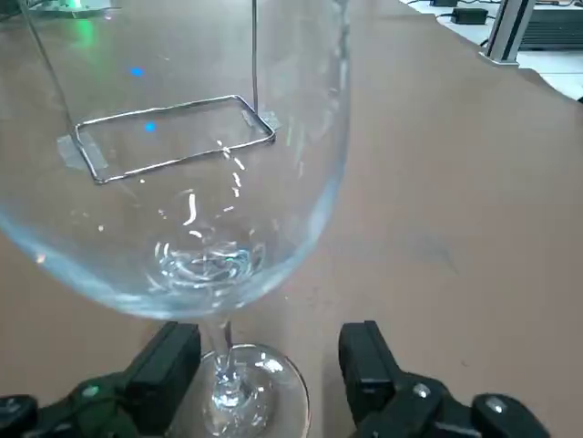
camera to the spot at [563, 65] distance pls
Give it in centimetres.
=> 66.3 cm
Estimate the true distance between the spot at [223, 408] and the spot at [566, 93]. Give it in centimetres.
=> 65.7 cm
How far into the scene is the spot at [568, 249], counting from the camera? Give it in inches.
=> 10.2 in
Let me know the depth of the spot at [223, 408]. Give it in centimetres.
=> 16.9 cm
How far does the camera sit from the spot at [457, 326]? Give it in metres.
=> 0.207 m
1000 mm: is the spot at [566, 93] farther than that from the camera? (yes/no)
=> No
